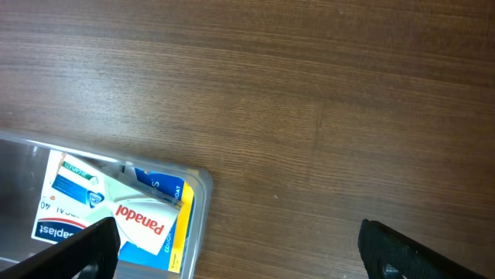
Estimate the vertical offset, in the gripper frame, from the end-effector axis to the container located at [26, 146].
6.6 cm down
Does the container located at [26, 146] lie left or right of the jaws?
left
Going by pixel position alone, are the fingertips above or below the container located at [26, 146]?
below
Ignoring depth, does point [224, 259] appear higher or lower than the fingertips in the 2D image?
lower
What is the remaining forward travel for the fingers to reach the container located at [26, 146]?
20.4 cm
